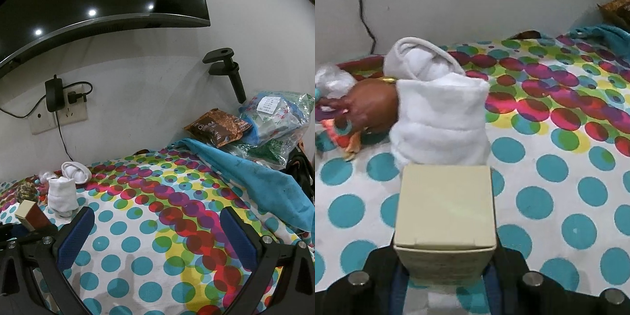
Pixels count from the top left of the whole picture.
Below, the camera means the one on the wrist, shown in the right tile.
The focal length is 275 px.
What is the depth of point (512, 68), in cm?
26.2
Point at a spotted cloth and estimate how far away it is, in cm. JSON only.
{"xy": [584, 202], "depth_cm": 16.1}
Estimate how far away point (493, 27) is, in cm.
29.9
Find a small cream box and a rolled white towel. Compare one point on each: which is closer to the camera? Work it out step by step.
Small cream box: at (445, 215), depth ≈ 7.8 cm
Rolled white towel: at (441, 121), depth ≈ 13.8 cm
Comparison: 7.8 < 13.8
Answer: small cream box
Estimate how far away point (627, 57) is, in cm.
29.2
